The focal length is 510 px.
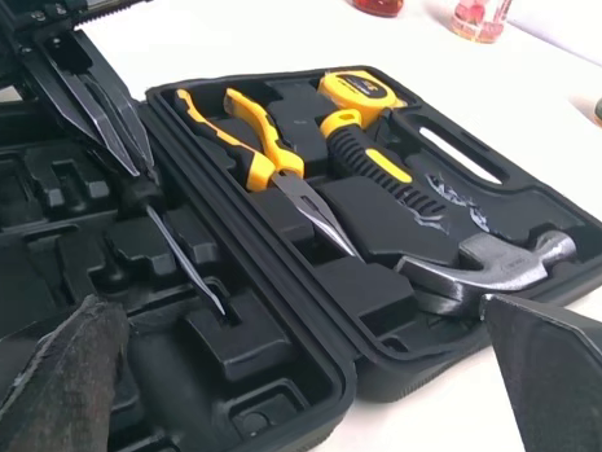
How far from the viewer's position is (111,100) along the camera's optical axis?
244 millimetres

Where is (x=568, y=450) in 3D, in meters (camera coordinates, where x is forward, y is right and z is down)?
(0.073, 0.039, 0.032)

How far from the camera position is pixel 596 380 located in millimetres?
67

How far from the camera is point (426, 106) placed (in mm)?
373

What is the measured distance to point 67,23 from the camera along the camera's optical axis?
9.47 inches

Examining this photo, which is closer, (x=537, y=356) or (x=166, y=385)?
(x=537, y=356)

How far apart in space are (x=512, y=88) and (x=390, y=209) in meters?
0.331

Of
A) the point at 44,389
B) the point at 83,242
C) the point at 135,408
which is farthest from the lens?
the point at 83,242

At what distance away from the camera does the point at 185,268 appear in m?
0.215

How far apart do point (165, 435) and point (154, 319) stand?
0.049 m

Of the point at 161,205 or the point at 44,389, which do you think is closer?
the point at 44,389

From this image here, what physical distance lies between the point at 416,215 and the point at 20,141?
0.215 meters

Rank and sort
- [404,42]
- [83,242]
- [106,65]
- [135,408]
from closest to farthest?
[135,408] < [83,242] < [106,65] < [404,42]

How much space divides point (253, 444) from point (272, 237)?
3.91 inches

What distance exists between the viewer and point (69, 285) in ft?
0.632

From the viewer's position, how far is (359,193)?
0.272 metres

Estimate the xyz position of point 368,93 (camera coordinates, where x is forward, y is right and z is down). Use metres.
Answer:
(0.360, 0.046, -0.090)

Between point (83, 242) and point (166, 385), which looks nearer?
point (166, 385)

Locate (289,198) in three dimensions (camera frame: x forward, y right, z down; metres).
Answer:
(0.261, -0.006, -0.013)

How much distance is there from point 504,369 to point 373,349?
99mm

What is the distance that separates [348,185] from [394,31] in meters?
0.381

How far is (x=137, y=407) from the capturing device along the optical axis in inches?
6.40

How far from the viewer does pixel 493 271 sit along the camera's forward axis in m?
0.243
